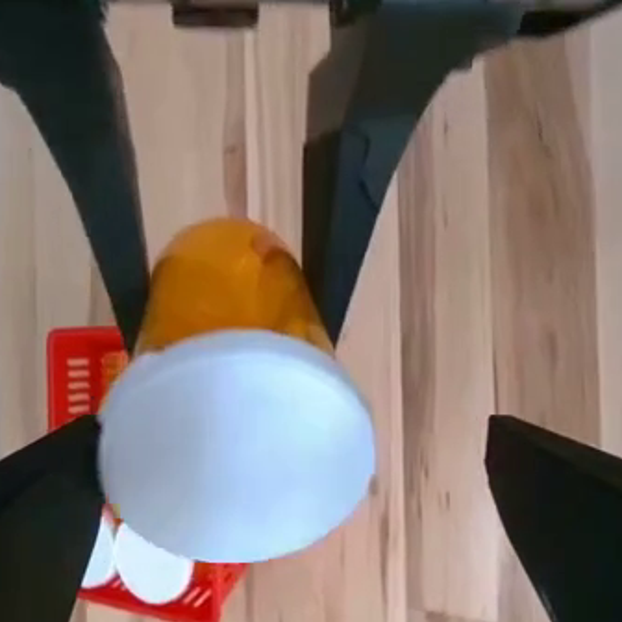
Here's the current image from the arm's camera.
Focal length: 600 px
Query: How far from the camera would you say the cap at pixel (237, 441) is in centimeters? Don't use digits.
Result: nine centimetres
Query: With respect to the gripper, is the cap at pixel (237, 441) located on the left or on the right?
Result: left
